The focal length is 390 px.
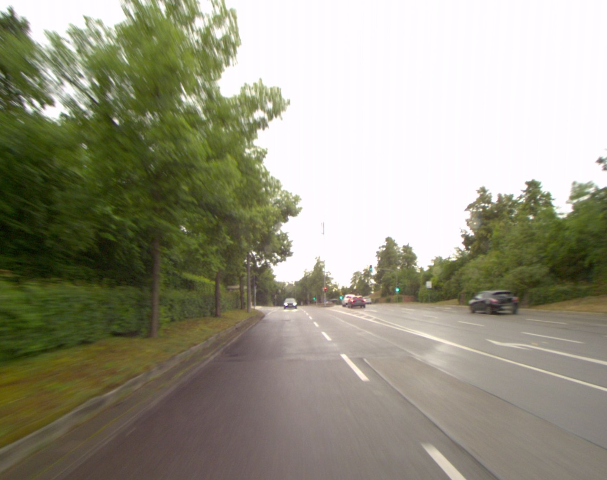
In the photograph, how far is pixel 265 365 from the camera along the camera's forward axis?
354 inches

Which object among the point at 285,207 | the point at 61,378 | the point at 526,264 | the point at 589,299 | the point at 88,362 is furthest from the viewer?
the point at 526,264

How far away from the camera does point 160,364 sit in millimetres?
7300

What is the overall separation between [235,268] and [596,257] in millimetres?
20646

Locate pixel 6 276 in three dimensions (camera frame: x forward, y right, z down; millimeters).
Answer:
(10379, -8262, 1033)

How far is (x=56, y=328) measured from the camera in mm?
6346

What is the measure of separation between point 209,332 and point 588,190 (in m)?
22.1

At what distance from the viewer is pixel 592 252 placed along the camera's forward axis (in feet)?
79.5

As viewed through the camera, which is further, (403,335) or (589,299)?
(589,299)

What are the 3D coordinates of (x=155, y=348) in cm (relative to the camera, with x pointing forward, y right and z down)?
(916, -369, 268)

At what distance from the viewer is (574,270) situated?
991 inches

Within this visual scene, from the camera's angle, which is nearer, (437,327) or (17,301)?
(17,301)

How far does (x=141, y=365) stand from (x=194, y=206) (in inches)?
167

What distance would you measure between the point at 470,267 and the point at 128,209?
108 feet

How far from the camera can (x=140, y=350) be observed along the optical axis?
831 centimetres

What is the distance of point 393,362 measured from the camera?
27.7 feet

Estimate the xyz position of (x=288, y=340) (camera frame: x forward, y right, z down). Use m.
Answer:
(13.80, -0.59, 3.71)

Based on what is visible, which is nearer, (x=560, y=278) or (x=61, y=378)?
(x=61, y=378)

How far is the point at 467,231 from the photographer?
45933 mm

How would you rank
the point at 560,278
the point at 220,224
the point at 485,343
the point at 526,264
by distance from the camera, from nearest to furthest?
the point at 485,343
the point at 220,224
the point at 560,278
the point at 526,264

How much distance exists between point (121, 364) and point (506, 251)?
116 feet

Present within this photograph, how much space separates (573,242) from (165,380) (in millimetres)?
26671

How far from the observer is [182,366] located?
8083 millimetres
